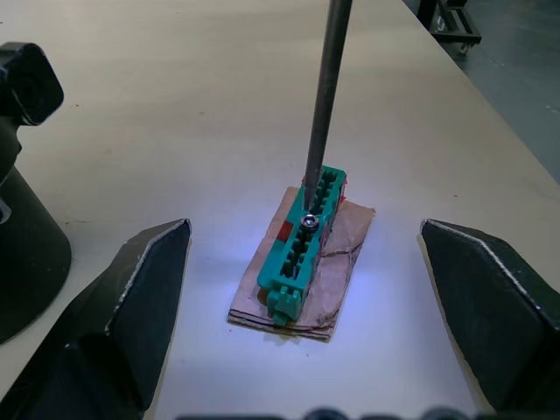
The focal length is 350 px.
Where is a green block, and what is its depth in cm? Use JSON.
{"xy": [286, 273], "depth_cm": 8.6}
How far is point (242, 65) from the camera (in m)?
0.18
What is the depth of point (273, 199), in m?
0.12
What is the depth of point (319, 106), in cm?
7.0
